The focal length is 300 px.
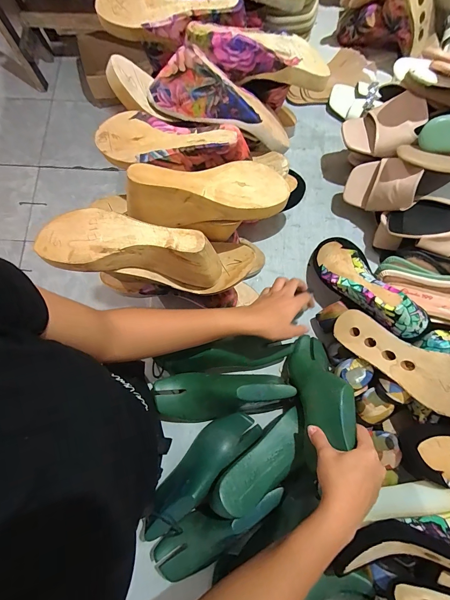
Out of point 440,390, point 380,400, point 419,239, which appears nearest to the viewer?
point 440,390

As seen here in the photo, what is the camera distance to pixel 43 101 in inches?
69.89

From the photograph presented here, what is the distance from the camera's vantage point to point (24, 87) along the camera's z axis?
182.8 cm

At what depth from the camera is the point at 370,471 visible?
1.076 ft

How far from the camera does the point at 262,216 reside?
1.392 ft

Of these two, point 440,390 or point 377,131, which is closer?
point 440,390

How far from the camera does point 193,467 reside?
1.476ft

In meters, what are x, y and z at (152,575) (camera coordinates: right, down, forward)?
(-0.117, 0.450, 0.459)

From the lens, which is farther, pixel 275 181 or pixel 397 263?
pixel 397 263

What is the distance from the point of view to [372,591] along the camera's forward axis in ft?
1.257

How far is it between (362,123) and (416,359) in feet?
1.427

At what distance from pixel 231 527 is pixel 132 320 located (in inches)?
12.69

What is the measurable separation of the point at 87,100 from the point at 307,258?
1740 millimetres

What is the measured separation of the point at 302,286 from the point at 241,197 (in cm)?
18.2

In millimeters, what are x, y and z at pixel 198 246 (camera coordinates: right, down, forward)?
(-33, -65, 384)

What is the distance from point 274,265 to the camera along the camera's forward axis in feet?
2.006

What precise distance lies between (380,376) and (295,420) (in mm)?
162

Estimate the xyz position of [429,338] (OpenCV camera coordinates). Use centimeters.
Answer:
(32.4, 6.2, 46.7)

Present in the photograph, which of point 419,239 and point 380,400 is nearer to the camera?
point 380,400

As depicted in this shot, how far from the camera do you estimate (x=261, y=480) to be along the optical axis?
16.18 inches

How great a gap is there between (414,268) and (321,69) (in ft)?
1.148

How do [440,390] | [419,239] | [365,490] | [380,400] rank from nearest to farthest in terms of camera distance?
[365,490]
[440,390]
[380,400]
[419,239]

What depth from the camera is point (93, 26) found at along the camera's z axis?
1.615 metres
